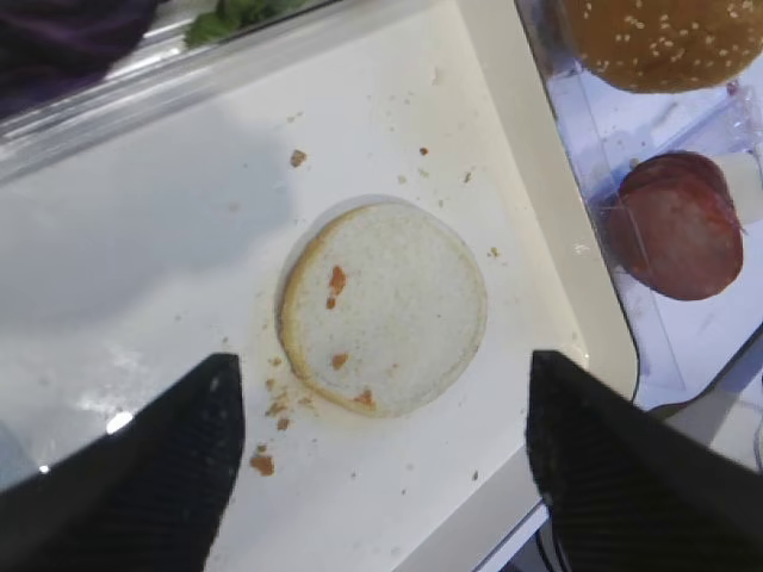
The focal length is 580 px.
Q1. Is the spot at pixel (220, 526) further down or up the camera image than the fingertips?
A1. down

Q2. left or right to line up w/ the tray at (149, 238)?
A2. left

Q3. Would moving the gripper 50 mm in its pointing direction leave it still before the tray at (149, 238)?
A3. yes

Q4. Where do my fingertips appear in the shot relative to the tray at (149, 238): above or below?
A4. below

